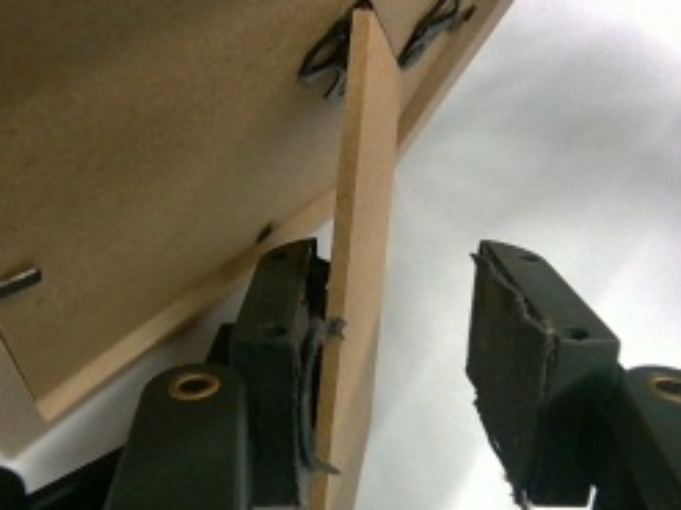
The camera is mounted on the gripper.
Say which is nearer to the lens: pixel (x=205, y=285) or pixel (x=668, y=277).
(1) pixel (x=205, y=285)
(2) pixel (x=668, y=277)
1
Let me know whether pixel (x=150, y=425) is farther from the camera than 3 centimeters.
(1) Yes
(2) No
1
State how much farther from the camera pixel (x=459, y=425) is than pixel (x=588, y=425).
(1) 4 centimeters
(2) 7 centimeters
2
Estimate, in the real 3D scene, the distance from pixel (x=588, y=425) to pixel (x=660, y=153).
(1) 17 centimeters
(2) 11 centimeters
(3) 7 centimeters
1
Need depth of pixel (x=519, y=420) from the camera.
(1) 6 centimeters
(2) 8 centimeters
2
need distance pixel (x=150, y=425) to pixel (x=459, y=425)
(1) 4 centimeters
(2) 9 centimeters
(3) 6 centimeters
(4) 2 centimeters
2
